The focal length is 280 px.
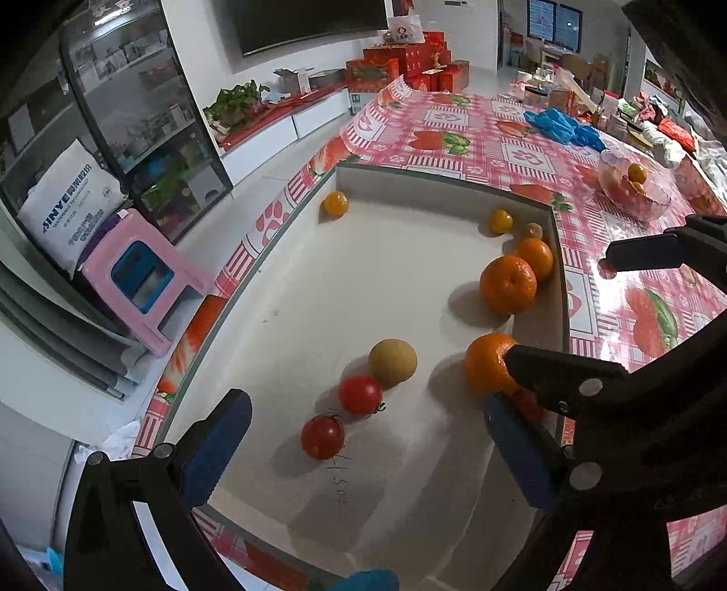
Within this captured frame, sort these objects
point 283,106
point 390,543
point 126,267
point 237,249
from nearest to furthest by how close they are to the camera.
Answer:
1. point 390,543
2. point 237,249
3. point 126,267
4. point 283,106

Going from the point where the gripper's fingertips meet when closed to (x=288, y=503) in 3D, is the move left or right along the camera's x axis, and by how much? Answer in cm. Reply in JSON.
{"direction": "left", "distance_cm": 4.6}

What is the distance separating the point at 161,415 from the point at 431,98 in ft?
2.208

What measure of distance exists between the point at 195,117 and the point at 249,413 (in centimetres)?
143.8

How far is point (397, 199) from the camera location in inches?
9.98

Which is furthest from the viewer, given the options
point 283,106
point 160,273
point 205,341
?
point 283,106

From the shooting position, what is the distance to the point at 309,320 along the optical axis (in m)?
0.199

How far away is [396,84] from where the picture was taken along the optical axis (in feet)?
1.475

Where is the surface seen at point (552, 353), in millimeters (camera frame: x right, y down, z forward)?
(64, 14, 80)

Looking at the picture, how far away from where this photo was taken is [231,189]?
1288mm

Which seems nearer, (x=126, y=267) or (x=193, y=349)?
(x=193, y=349)

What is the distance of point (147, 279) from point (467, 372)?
4.492 feet

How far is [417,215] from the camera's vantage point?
248 millimetres

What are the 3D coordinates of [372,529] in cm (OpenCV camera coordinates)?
(0.4, 12.1, 12.1)

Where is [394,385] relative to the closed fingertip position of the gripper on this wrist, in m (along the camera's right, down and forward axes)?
(0.017, 0.011, 0.036)

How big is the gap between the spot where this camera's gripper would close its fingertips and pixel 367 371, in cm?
4.3

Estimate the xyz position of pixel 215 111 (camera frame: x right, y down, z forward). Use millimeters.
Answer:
(-838, -1108, 1097)

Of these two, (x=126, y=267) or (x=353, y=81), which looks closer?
(x=126, y=267)

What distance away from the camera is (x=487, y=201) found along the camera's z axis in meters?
0.222

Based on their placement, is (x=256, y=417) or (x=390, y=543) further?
(x=256, y=417)

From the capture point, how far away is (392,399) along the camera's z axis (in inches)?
6.40

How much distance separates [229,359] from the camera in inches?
6.76

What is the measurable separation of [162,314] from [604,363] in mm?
1108

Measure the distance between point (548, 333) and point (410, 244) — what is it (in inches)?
5.15

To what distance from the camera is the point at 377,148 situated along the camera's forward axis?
33.5cm

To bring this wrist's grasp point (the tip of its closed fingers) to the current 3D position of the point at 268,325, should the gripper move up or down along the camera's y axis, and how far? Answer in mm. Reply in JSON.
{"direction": "up", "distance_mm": 24}

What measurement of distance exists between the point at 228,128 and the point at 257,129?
19.1 cm
